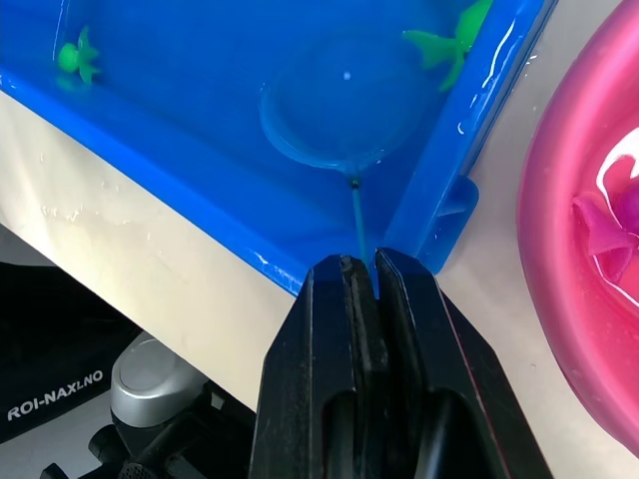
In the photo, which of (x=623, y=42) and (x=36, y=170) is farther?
(x=36, y=170)

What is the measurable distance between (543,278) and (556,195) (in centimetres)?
1.8

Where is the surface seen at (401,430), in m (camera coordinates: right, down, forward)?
(0.013, 0.031, 0.061)

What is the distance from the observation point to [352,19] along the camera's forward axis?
6.21 inches

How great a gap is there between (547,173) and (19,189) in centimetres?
43.3

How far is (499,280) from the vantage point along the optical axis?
0.537ft

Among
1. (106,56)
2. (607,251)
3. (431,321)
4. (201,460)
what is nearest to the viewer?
(431,321)

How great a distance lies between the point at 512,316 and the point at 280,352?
0.438 ft

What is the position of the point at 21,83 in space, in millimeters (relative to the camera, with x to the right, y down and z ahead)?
(-144, -73, 185)

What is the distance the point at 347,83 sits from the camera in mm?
160

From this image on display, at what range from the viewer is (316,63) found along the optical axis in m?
0.17

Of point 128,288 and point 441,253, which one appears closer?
point 441,253

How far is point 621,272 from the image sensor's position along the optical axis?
12.4cm

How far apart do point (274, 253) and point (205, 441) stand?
0.32m

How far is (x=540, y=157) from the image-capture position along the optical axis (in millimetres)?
83

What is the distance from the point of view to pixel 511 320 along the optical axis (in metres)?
0.16

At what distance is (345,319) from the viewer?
0.07m
